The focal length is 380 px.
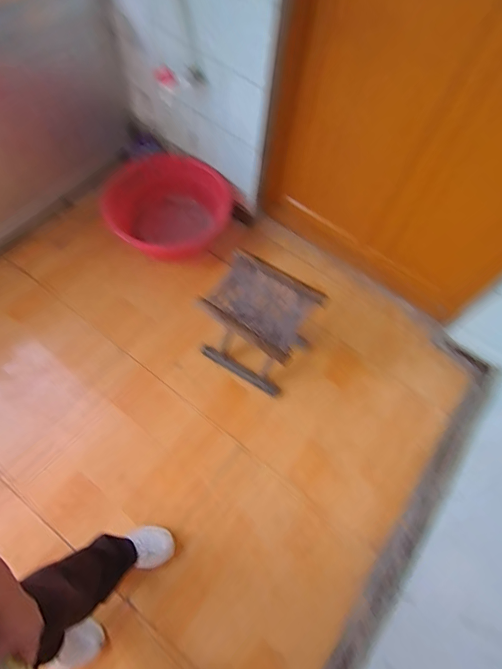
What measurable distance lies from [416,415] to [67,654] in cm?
114.4

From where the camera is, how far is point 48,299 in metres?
1.342

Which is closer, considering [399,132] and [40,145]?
[399,132]

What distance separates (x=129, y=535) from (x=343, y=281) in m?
1.086

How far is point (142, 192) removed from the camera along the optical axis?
62.07 inches

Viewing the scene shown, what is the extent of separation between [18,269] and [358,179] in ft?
3.933

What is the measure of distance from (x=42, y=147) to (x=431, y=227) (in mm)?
1327

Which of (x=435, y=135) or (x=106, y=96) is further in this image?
(x=106, y=96)

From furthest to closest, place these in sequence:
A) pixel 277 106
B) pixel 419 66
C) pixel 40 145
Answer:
pixel 40 145 > pixel 277 106 > pixel 419 66

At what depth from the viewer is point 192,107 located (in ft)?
4.142

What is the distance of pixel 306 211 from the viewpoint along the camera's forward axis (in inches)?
54.96

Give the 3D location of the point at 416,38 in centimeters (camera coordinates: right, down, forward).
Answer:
(38.9, -69.7, 90.0)

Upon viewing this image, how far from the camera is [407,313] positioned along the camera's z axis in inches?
54.30

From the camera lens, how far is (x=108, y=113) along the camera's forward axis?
1.387 metres

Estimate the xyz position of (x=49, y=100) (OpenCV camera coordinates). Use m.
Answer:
(-0.651, -0.756, 1.234)

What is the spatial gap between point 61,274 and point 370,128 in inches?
44.29

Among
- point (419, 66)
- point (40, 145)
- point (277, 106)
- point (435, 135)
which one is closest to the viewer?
point (419, 66)

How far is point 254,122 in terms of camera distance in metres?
1.368

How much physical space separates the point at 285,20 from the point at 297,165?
41.1 centimetres

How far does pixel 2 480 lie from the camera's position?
1.085 metres

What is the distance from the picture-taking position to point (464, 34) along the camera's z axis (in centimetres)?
85.6

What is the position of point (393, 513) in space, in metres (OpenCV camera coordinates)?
(0.405, 0.509, 1.087)
